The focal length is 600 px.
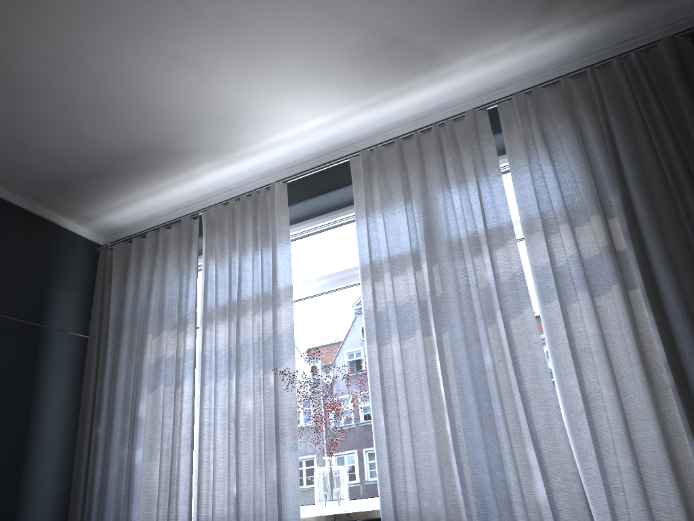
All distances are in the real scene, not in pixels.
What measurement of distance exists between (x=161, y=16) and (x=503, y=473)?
2568 millimetres

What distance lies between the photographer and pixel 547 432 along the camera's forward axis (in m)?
2.49

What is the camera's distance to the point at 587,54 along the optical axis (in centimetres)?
325

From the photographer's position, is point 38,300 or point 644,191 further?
point 38,300

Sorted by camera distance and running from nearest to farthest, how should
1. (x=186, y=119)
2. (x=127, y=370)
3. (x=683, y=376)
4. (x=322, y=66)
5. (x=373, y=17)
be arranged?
(x=683, y=376)
(x=373, y=17)
(x=322, y=66)
(x=186, y=119)
(x=127, y=370)

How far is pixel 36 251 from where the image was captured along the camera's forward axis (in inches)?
163

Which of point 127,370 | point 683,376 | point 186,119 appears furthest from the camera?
point 127,370

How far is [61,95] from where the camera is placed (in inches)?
128

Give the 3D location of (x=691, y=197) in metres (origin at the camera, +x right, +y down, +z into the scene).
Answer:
(1.47, -0.31, 2.56)

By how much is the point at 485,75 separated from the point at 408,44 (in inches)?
20.7

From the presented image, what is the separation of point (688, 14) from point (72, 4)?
2.99 metres

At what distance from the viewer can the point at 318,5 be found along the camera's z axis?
9.29 ft

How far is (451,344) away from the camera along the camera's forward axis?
2.85 meters

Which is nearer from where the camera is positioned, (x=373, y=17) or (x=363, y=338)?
(x=373, y=17)

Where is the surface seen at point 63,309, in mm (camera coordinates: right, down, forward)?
(-1982, 272, 4200)

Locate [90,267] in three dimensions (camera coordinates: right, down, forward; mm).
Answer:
(-1928, -19, 4516)

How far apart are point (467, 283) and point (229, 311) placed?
144 centimetres

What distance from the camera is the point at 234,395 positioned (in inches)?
132

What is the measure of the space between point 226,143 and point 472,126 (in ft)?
4.95

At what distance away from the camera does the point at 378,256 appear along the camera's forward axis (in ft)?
10.5

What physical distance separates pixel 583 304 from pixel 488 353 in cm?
47

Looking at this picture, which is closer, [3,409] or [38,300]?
[3,409]

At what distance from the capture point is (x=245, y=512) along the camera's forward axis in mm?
3057
